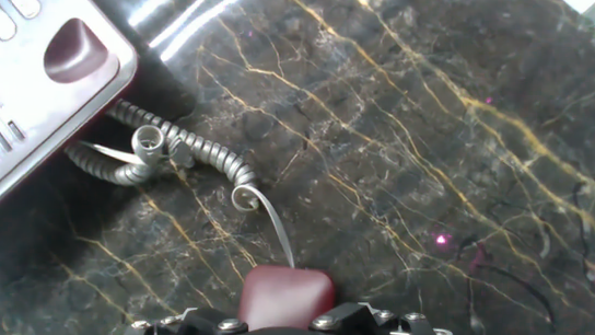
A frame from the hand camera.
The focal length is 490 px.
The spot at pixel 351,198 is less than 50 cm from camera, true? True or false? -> true
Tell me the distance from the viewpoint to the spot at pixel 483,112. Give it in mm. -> Estimated at 262 mm.
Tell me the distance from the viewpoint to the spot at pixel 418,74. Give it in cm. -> Roughly 27.1 cm.
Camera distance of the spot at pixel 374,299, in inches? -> About 10.2 in.
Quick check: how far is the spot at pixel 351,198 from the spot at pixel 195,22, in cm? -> I get 14.3 cm.
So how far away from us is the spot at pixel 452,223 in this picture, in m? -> It's roughly 0.256 m from the lens.
